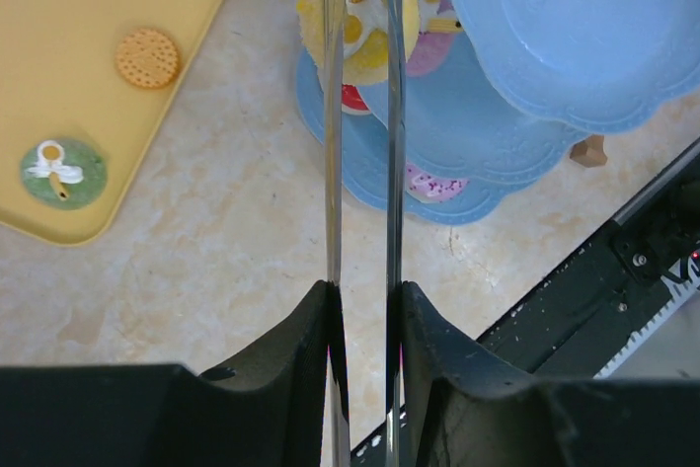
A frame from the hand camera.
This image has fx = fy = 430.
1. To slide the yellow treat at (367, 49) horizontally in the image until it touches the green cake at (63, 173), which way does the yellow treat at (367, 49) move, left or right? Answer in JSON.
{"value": "left"}
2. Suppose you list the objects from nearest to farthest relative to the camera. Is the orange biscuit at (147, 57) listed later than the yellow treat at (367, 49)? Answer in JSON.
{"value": "yes"}
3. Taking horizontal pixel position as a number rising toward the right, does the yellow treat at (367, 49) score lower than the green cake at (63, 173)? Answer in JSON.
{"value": "no"}
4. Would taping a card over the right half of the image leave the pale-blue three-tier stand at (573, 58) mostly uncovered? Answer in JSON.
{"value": "no"}
